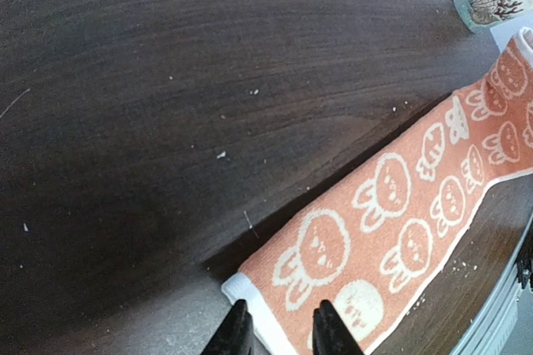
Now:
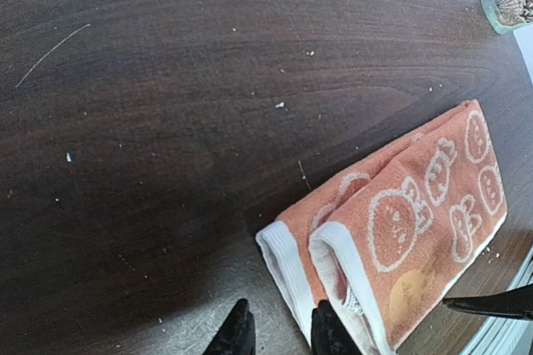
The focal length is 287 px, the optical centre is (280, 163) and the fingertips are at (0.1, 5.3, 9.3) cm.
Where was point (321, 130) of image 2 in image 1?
[268, 176]
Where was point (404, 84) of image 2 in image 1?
[363, 109]
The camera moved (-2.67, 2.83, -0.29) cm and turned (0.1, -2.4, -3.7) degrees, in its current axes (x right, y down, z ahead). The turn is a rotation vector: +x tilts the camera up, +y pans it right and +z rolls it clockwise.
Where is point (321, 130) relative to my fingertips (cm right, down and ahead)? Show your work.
Same point in image 1: (268, 176)
Lens distortion: small
Corrected for the turn = (268, 176) rotated by (-0.1, 2.4, 3.7) degrees = (279, 176)
Shift in y = 176 − 130 = 46 px
Pixels from centre = 176 − 163 = 13 px
Depth = (focal length × move down − pixels from centre × move ahead) / shift = (287 × 2.83 − 13 × (-0.29)) / 46 = (812.21 − (-3.77)) / 46 = 815.98 / 46 = 17.7 cm
Right of the camera = (x − centre x) × depth / focal length = (321 − 280) × 17.7 / 287 = 2.5 cm
Down from the camera = (y − centre y) × depth / focal length = (130 − 163) × 17.7 / 287 = -2.0 cm
Offset = (right, down, depth) − fingertips = (2.5, -2.0, 17.7) − (0.1, 5.3, 9.3) = (2.4, -7.3, 8.4) cm
Would closing now pinch that exact spot? no
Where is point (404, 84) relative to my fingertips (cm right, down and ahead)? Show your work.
Same point in image 1: (363, 109)
Lens distortion: too large to triangulate
Estimated depth ≈ 22.1 cm
Right of the camera ≈ 10.5 cm
Down from the camera ≈ -6.7 cm
Offset = (right, down, depth) − fingertips = (10.5, -6.7, 22.1) − (0.1, 5.3, 9.3) = (10.4, -12.0, 12.8) cm
Would closing now pinch that exact spot? no
